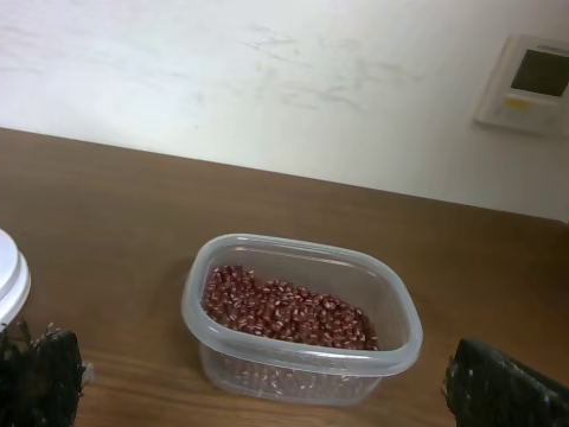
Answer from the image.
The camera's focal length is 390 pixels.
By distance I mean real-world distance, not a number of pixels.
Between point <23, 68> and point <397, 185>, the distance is 602mm.
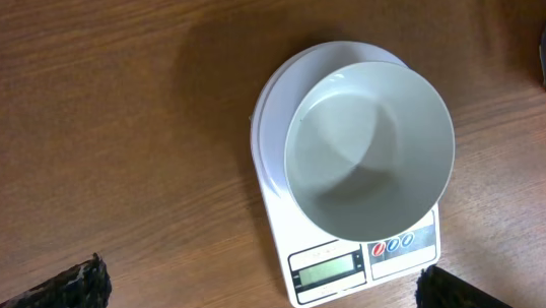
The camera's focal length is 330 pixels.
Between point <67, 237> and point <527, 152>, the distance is 445mm.
